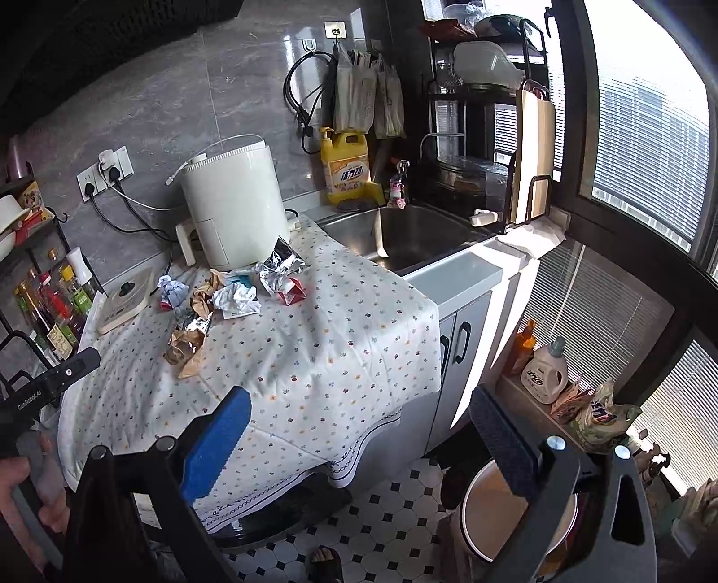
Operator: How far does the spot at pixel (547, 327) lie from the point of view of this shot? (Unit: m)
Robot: 0.777
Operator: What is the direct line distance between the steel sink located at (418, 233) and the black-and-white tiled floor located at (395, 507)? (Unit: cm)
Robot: 103.0
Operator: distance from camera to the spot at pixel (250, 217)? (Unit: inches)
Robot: 20.0
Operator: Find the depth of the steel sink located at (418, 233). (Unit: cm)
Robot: 76.3
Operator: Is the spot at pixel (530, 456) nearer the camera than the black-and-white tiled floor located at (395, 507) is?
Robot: yes
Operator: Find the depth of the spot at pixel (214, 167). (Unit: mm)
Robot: 417
